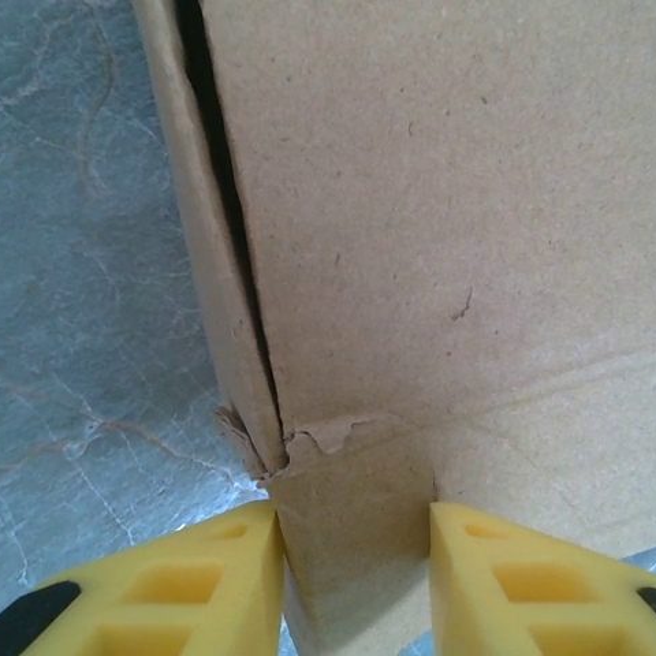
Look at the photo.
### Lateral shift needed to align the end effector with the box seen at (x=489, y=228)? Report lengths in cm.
2.1 centimetres right

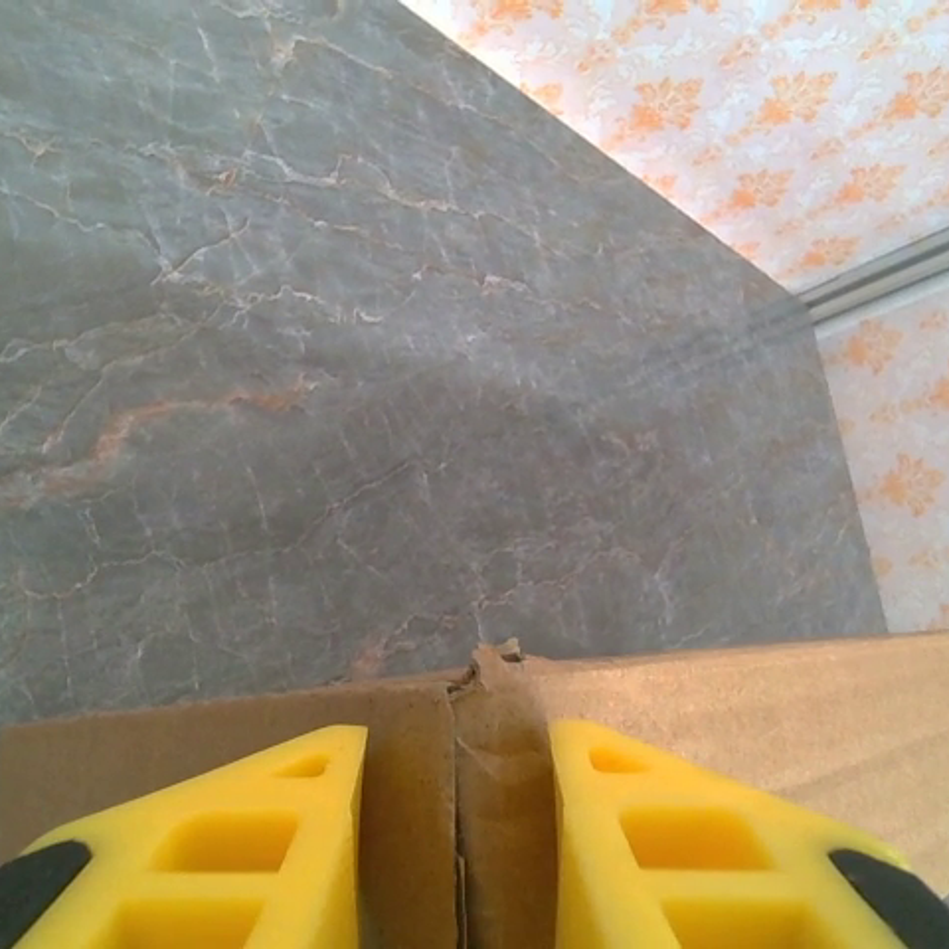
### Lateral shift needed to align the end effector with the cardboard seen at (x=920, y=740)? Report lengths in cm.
11.0 centimetres right

